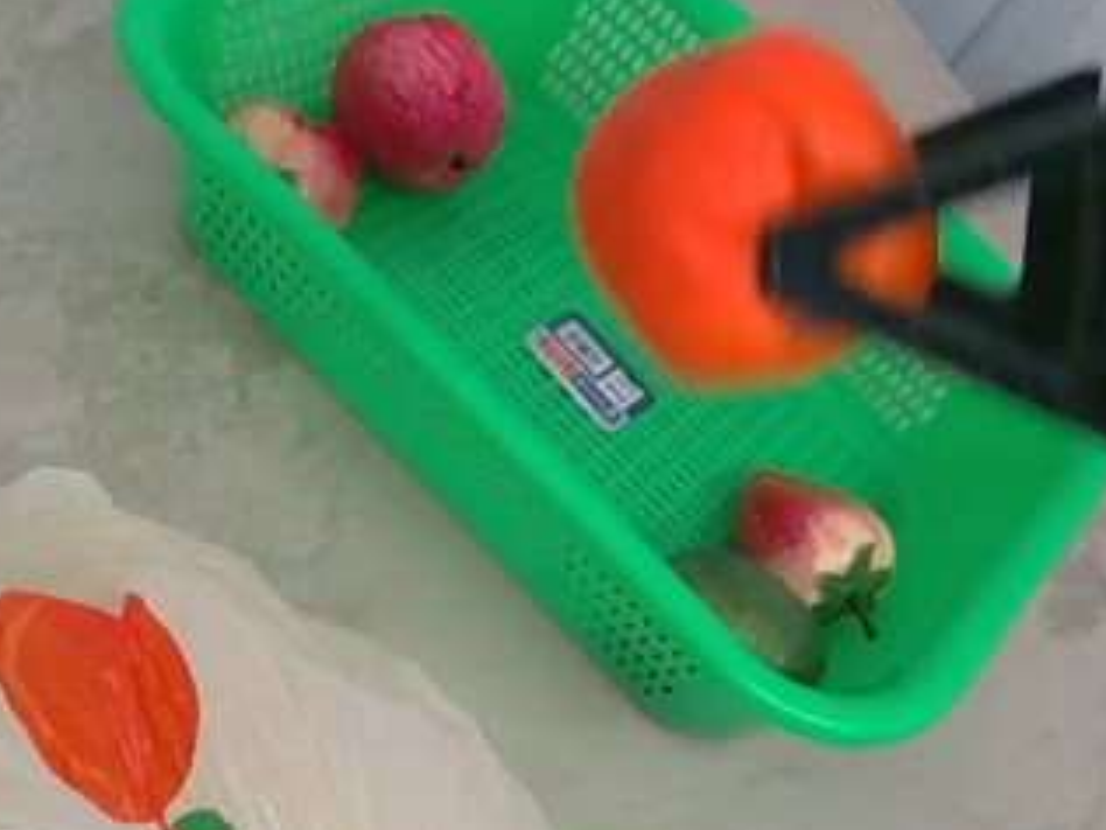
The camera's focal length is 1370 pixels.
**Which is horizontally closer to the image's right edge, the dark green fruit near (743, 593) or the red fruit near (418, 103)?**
the dark green fruit

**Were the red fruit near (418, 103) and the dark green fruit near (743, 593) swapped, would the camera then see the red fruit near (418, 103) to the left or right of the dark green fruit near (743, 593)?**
right

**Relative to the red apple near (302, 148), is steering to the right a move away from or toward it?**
away from

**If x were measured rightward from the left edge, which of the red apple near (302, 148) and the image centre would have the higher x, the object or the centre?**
the centre

